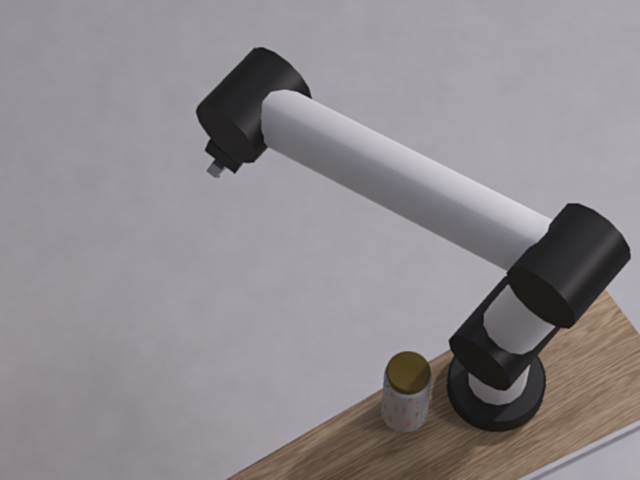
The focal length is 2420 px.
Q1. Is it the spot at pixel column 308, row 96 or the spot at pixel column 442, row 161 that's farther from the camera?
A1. The spot at pixel column 442, row 161.

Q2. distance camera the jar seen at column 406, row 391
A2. 10.9 ft.

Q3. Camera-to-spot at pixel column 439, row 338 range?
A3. 14.4 ft.

